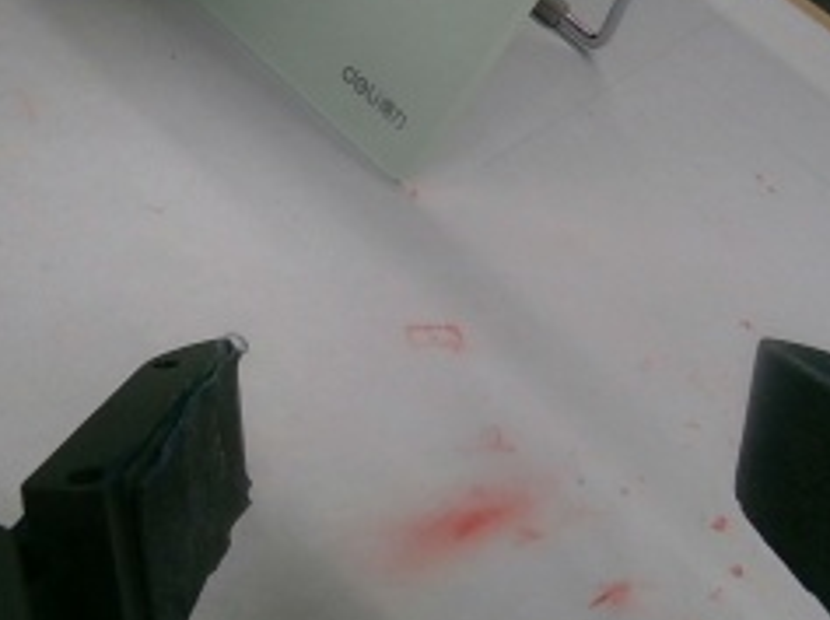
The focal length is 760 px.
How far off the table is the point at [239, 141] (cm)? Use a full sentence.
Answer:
The point at [239, 141] is 0.0 cm above the table.
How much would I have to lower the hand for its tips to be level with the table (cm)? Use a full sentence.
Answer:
To bring its tips level with the table, the hand must descend 4.0 cm.
